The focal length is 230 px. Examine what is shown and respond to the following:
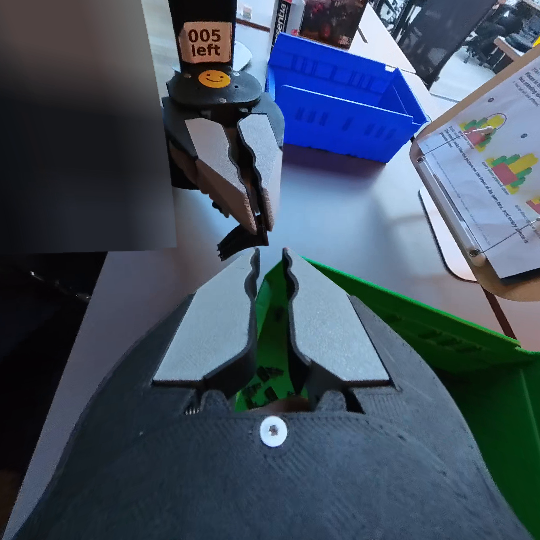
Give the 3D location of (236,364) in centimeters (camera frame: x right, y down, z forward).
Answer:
(-1.0, 2.8, 6.8)

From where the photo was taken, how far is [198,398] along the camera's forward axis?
6.2cm

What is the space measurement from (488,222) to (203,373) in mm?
429

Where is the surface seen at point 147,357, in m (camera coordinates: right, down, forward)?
(-0.037, 0.027, 0.070)

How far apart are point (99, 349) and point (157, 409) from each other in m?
0.241

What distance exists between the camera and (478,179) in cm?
34.8

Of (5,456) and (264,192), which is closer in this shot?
(264,192)

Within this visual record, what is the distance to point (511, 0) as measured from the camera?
344.9 cm

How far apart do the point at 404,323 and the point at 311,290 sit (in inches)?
8.25

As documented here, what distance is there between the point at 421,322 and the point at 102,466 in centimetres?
27.6

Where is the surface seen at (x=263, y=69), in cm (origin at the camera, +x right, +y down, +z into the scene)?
(-1.8, -51.5, 60.6)

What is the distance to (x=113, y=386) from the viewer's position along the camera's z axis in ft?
0.204

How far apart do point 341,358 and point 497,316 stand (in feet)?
1.524

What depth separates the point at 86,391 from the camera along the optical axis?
22.2 centimetres

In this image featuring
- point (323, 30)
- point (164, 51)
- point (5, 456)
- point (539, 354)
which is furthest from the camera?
point (323, 30)

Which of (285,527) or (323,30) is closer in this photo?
(285,527)

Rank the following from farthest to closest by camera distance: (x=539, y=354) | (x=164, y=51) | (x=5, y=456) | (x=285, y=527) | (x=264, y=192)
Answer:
(x=164, y=51)
(x=5, y=456)
(x=539, y=354)
(x=264, y=192)
(x=285, y=527)

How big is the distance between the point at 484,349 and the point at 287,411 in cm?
23.1

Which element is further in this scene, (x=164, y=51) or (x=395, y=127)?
(x=164, y=51)

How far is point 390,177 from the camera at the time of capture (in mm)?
498

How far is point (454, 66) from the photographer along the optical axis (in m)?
3.499

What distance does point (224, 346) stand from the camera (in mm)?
73

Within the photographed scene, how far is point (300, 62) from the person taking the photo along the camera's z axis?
515mm
